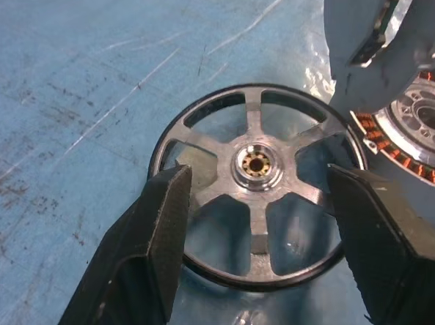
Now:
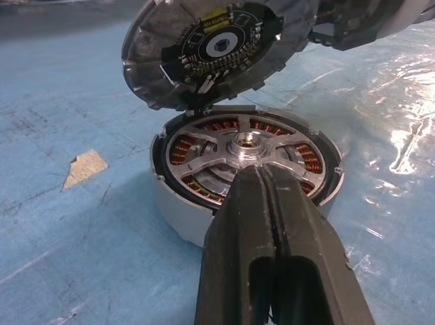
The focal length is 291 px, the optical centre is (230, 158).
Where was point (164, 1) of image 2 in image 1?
moved
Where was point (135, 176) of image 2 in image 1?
hidden
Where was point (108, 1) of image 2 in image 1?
out of view
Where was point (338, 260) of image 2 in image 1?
on the gripper
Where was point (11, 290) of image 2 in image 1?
out of view
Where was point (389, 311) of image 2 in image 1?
out of view
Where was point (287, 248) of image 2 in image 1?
on the gripper
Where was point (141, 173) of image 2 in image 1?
hidden
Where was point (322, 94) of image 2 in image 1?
hidden
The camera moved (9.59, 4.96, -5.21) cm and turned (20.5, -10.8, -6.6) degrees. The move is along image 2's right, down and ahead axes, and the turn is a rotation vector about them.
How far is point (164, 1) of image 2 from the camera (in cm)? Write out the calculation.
In image 1: it moved, so can't triangulate
Depth by eye ≈ 10.0 cm
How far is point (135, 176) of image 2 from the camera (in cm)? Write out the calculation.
In image 1: hidden, so can't triangulate
Depth by eye ≈ 17.2 cm
